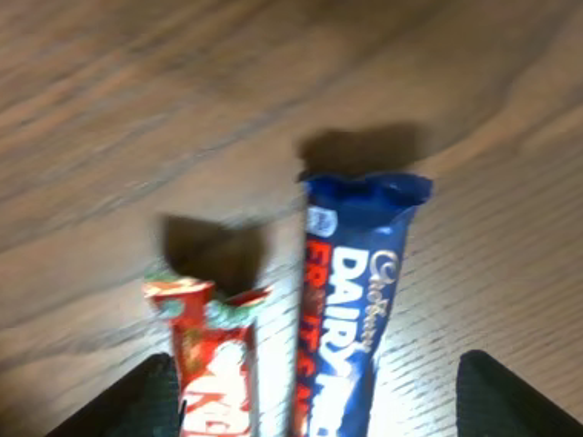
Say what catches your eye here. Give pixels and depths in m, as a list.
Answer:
- blue Dairy Milk bar (347, 304): 0.149 m
- red KitKat bar (215, 394): 0.159 m

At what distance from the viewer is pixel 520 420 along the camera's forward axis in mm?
67

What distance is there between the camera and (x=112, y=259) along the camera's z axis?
0.17 m

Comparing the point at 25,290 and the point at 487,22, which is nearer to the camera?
the point at 487,22

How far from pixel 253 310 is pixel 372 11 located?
0.10 metres

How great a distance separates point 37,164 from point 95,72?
0.115 ft

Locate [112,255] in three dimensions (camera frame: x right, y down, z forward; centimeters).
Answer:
(-5.9, 1.2, 16.7)

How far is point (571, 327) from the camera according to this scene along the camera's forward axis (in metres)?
0.18

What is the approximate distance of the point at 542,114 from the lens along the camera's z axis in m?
0.15

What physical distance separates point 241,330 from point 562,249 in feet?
0.37

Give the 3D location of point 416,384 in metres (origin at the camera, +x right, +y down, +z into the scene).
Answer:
(0.046, 0.061, 0.183)

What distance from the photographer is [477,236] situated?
165 millimetres

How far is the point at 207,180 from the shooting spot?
16.0 centimetres

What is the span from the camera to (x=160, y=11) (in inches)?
5.70

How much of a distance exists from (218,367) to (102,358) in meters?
0.05

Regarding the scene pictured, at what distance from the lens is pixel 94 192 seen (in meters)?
0.16
